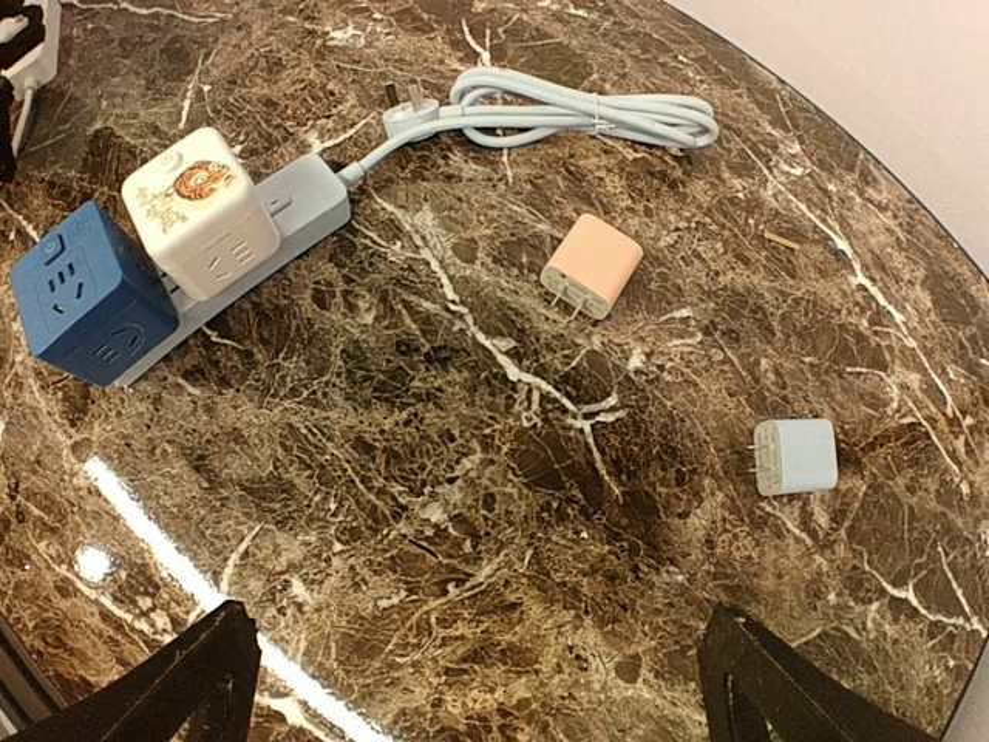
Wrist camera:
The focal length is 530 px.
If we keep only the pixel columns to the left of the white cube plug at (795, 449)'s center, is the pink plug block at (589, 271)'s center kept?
Yes

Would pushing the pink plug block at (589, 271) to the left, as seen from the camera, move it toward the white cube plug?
No

